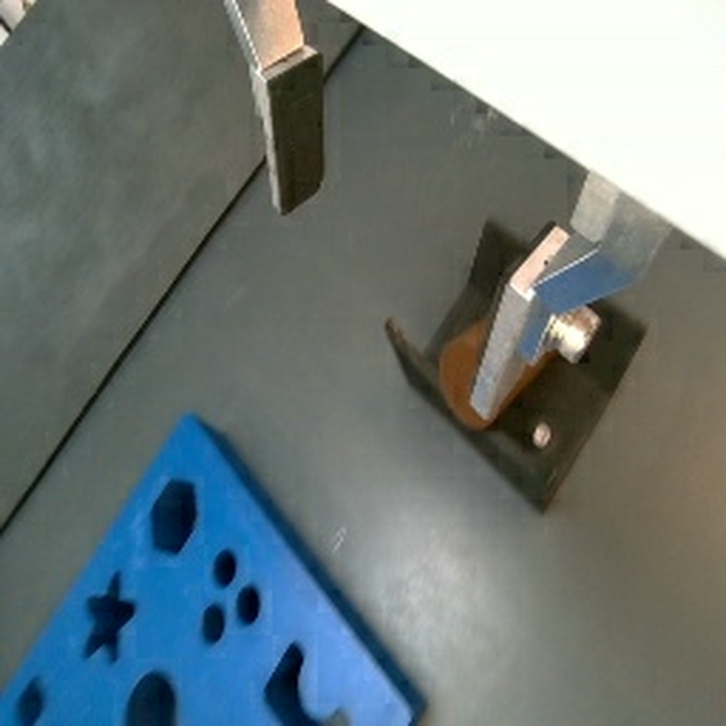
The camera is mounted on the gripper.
[request] Which is the far one, the surface at (46, 554) or the surface at (679, 378)?
[reply] the surface at (46, 554)
[request] The surface at (336, 131) — depth?
[reply] about 45.8 cm
[request] i need the depth for the surface at (540, 486)
[reply] about 24.7 cm
[request] Compute the depth of the surface at (440, 95) in camera coordinates.
[reply] about 42.9 cm
